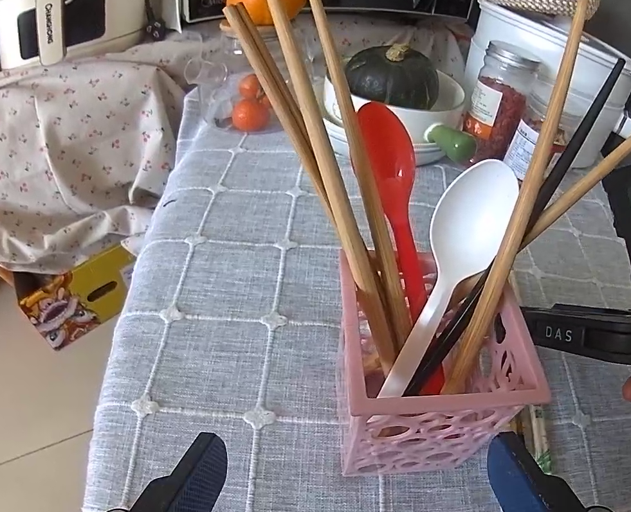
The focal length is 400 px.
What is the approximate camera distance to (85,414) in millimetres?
513

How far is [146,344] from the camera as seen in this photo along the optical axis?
0.246 m

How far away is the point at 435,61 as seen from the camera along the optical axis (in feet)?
2.177

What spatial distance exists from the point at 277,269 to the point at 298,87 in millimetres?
178

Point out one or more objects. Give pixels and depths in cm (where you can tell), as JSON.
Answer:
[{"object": "grey checked tablecloth", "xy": [243, 311], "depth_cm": 26.9}, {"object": "dark squash", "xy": [394, 76], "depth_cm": 35.3}, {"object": "white spoon", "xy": [468, 234], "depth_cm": 16.1}, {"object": "white pot", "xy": [552, 60]}, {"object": "red spoon", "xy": [389, 169], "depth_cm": 16.3}, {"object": "pink perforated basket", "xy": [439, 394]}]

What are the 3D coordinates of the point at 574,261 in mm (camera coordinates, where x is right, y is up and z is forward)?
(249, 5, 326)

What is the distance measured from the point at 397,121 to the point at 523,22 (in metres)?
0.343

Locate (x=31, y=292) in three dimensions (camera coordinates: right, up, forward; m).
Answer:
(-0.452, -0.032, 0.509)

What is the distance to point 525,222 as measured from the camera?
0.140m

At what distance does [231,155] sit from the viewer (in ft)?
1.328

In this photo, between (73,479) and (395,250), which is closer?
(395,250)

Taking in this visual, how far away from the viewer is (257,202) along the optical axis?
35.0 centimetres

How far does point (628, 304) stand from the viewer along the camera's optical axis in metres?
0.293

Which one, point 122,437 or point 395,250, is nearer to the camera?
point 395,250

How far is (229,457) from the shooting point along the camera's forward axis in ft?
0.642

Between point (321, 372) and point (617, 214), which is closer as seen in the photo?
point (617, 214)

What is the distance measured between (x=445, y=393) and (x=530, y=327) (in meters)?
0.072

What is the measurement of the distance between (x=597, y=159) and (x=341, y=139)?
0.418 metres
